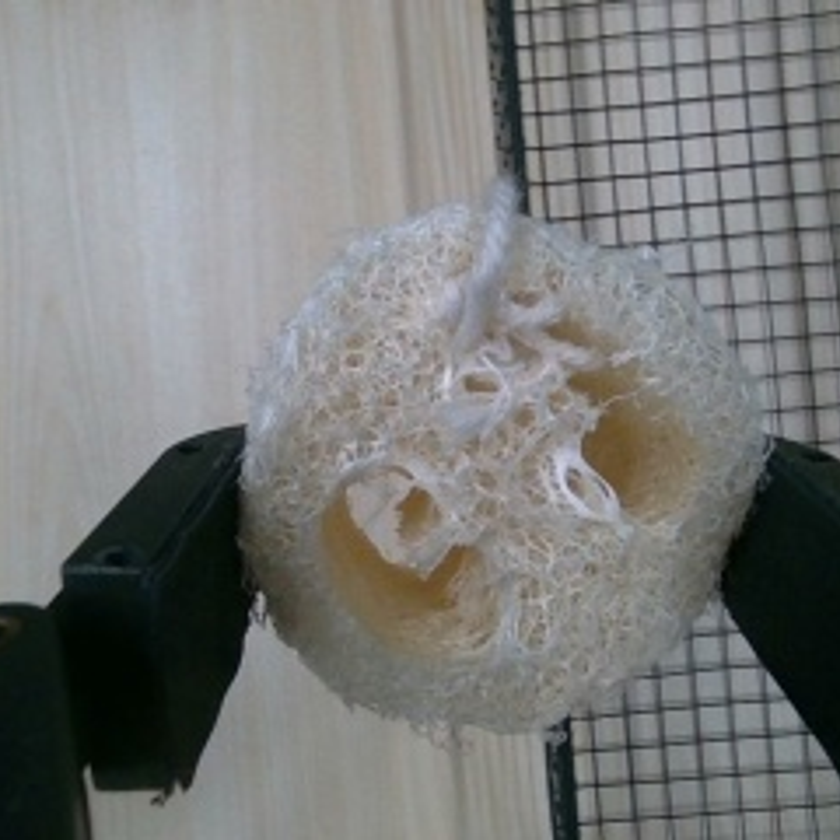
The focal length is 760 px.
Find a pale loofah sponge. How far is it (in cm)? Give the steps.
Pixel: (505, 446)
Edges: (386, 712), (584, 245)
Size in pixels = sqrt((584 - 386)**2 + (712 - 245)**2) = 507 px
True size ~ 5.1 cm
Depth = focal length * true size / size in pixels = 760 * 5.1 / 507 = 7.6 cm
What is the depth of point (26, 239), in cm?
28.8
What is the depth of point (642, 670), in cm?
7.9
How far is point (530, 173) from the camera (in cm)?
28.1
